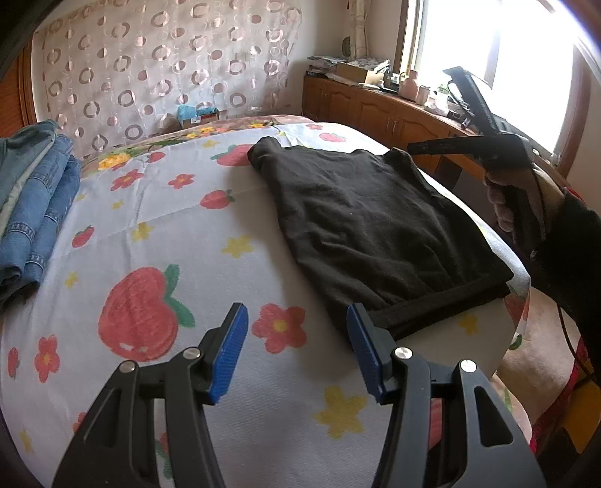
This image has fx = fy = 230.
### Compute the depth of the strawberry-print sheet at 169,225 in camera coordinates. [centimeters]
19.2cm

